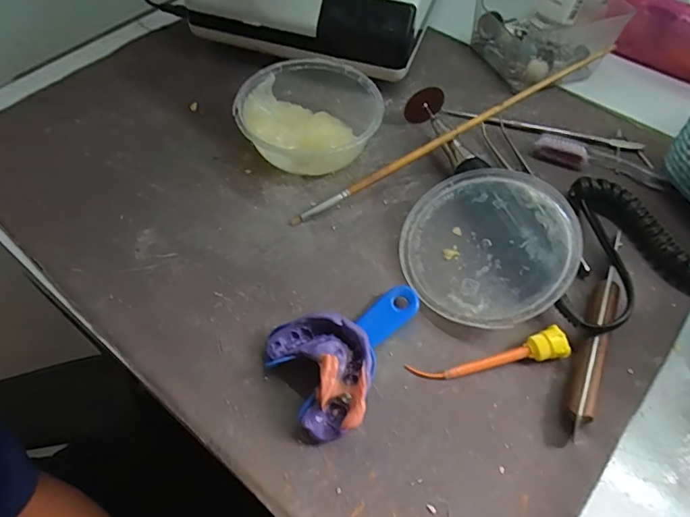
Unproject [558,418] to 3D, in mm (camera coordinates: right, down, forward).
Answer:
(114, 86, 258)

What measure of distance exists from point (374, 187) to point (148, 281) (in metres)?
0.161

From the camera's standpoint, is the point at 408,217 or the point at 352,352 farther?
the point at 408,217

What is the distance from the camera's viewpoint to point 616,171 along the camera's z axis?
358 millimetres

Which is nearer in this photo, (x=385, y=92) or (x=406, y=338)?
(x=406, y=338)

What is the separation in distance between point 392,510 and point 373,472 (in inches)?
0.77

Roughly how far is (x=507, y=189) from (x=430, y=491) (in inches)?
7.30

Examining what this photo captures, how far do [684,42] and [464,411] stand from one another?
14.51 inches

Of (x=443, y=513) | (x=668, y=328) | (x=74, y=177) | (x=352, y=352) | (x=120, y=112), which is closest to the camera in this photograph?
(x=443, y=513)

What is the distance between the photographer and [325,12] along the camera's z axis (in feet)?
1.226

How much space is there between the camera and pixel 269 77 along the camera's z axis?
35.4 cm

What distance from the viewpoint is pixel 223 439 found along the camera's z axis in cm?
25.0

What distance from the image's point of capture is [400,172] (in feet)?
1.147

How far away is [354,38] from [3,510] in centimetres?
37.9

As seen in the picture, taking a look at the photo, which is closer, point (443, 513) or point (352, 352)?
point (443, 513)

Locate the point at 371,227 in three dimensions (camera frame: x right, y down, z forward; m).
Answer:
(0.018, -0.021, 0.330)

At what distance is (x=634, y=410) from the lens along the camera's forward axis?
0.264 metres

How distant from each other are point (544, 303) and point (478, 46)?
271mm

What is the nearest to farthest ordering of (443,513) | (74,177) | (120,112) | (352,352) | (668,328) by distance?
(443,513)
(352,352)
(668,328)
(74,177)
(120,112)

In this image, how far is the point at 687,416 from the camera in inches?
10.51

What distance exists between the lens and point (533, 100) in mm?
403

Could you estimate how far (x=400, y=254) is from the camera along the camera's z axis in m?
0.314

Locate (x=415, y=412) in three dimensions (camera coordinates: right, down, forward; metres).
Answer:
(0.038, 0.083, 0.261)
